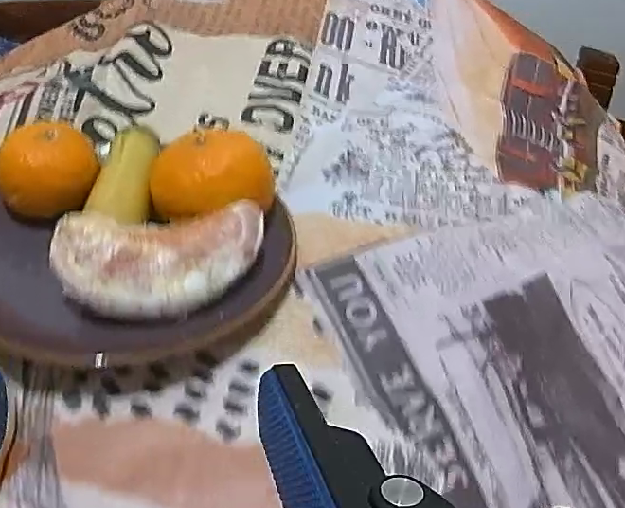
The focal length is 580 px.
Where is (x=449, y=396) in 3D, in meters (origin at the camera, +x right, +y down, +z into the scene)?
(0.065, 0.063, 0.259)

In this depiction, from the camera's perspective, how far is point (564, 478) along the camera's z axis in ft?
0.812

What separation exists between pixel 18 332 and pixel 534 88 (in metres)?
0.505

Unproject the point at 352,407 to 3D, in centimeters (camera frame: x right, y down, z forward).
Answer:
(2.0, 6.5, 25.1)

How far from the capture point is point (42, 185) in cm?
29.7

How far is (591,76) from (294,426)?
887 mm

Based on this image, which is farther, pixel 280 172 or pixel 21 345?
pixel 280 172

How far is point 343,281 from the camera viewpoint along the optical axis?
0.301m

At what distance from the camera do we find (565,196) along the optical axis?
402 mm

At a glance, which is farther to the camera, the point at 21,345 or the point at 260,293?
the point at 260,293

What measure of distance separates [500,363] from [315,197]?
0.151m

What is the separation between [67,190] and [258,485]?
7.61 inches

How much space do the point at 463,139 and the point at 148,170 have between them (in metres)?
0.244

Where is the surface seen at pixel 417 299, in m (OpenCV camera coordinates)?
(0.055, 0.023, 0.298)

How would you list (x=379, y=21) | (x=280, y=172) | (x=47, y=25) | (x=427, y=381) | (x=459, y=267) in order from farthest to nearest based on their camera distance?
(x=47, y=25)
(x=379, y=21)
(x=280, y=172)
(x=459, y=267)
(x=427, y=381)

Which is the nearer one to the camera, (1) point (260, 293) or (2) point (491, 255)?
(1) point (260, 293)

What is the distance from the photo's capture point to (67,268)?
247 millimetres

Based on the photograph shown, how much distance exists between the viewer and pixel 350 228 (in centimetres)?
33.5

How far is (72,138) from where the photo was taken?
31.1 centimetres

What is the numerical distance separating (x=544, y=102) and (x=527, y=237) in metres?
0.241

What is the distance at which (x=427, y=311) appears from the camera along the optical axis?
0.966 ft

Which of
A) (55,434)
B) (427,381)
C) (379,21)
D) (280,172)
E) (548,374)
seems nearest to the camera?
(55,434)

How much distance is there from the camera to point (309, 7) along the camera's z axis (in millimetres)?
542
